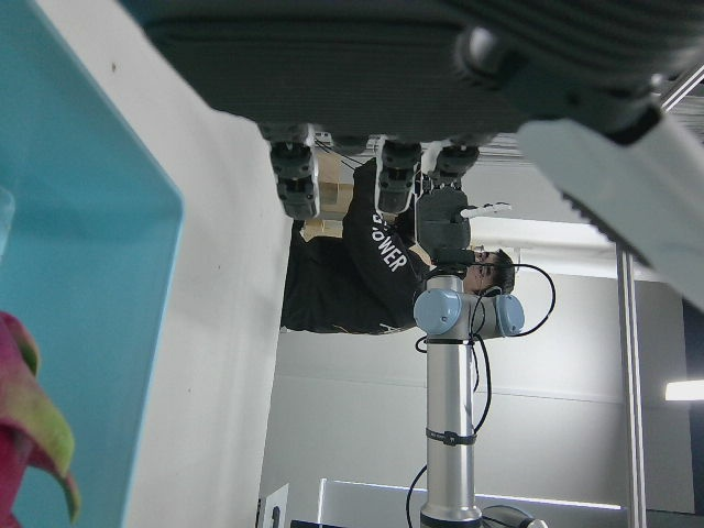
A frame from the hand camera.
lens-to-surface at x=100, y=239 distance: 12 in
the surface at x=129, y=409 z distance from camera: 11 in
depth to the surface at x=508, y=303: 28 in
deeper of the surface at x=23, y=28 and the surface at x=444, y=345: the surface at x=444, y=345
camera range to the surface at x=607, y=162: 3 in
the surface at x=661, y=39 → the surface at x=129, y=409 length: 11 in
